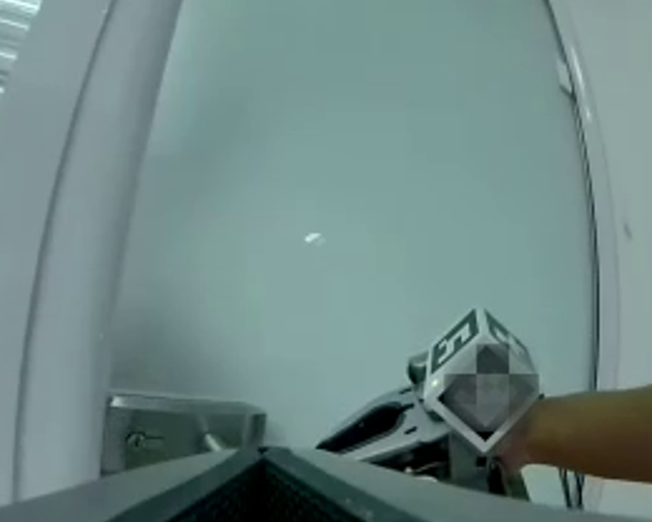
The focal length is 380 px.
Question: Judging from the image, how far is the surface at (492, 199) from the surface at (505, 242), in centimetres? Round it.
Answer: 7 cm

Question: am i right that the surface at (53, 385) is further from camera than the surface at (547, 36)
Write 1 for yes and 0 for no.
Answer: 0

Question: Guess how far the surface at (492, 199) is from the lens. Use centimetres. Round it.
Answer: 63 cm

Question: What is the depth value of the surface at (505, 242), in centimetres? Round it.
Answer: 62 cm

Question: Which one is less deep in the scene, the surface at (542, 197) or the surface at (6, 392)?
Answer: The surface at (6, 392)

